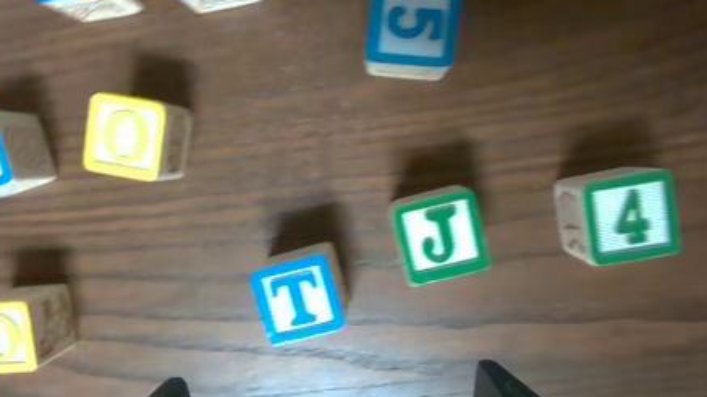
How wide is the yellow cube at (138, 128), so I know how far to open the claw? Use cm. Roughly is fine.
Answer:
4
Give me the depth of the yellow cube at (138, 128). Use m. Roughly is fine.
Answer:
0.20
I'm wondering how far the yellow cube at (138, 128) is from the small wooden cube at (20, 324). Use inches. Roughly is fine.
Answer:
4
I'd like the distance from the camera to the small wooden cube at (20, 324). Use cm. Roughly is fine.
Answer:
21
